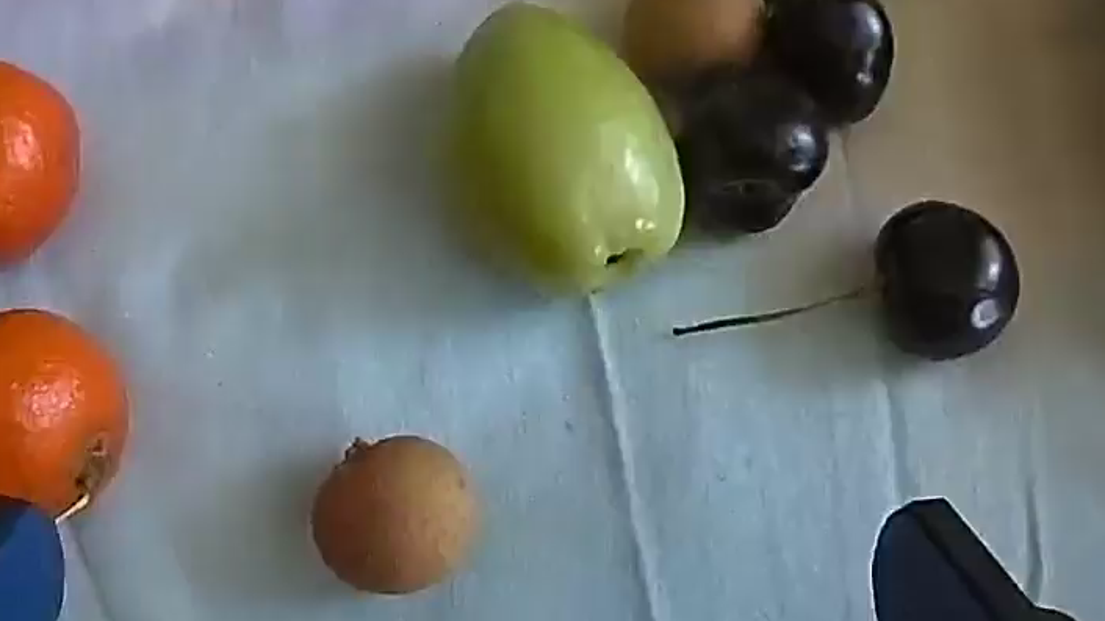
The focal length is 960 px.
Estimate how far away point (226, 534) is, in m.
0.152
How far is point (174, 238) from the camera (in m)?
0.174
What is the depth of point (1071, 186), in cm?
16.3
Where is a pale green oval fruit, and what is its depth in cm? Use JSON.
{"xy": [565, 177], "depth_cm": 14.2}
